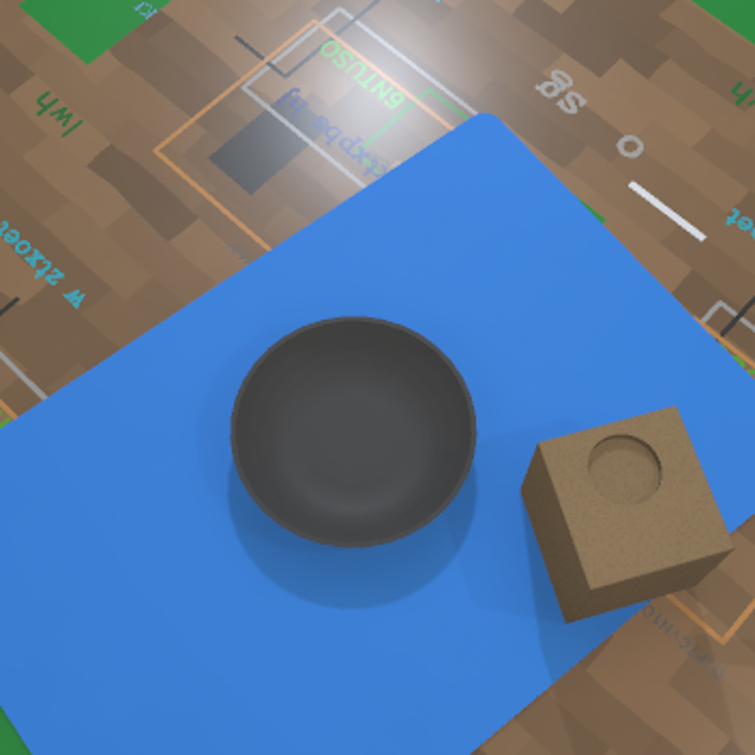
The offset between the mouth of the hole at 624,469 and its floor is 0.2 inches.
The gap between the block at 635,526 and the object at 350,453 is 1.1 inches.
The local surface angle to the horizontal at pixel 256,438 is 40 deg.
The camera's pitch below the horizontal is 67 deg.
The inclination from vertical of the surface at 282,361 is 44 deg.
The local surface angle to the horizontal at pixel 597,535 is 0 deg.
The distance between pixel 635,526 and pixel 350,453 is 6.7 inches.
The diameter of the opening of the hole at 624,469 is 1.5 inches.
